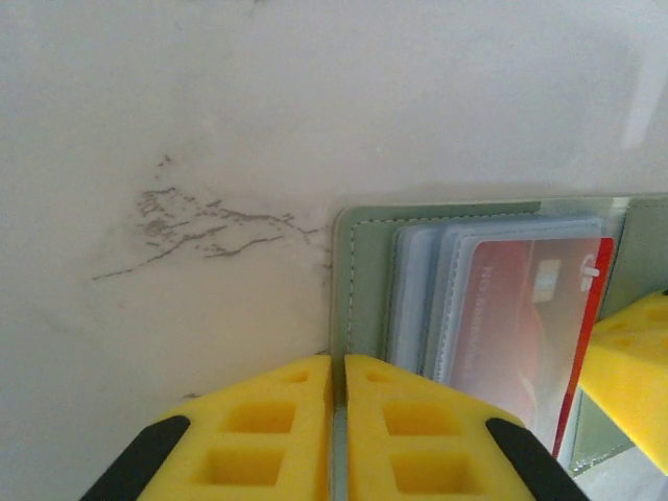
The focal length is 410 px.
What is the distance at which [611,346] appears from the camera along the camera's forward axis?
0.395 feet

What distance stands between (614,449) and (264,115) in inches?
7.68

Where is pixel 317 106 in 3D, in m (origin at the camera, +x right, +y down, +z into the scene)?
(-0.003, -0.026, 0.076)

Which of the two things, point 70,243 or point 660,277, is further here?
point 660,277

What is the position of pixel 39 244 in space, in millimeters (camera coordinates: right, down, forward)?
(-44, -1, 61)

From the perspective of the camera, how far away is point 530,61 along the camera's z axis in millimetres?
97

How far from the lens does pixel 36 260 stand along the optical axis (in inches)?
2.42

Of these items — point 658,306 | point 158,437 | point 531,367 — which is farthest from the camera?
point 658,306

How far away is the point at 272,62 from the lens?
0.070m

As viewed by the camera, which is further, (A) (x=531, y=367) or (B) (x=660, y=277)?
(B) (x=660, y=277)

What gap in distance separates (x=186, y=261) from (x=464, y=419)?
5.3 cm

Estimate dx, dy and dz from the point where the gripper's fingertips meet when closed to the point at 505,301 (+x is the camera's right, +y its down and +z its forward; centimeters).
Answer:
(4.0, -1.7, 0.0)

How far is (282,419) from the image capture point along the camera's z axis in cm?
7.0

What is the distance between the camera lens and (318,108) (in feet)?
0.249

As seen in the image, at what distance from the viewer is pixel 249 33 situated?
0.067 meters

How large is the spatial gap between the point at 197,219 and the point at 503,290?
69mm

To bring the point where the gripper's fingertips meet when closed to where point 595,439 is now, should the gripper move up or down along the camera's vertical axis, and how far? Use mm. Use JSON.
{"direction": "down", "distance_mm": 45}

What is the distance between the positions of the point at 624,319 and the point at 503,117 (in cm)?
8.4

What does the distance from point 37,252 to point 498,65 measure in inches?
3.86

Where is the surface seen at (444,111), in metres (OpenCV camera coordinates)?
(0.024, -0.030, 0.089)

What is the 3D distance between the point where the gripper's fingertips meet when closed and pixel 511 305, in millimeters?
45

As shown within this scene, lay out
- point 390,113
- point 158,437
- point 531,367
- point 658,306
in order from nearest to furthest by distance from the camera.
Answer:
point 158,437, point 390,113, point 531,367, point 658,306

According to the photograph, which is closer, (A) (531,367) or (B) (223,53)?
(B) (223,53)

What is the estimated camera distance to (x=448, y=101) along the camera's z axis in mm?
89

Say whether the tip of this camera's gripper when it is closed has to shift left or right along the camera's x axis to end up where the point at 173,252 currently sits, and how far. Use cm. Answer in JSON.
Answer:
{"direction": "left", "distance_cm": 2.8}

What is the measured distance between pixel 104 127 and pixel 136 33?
15 mm

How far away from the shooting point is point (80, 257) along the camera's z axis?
6.4 centimetres
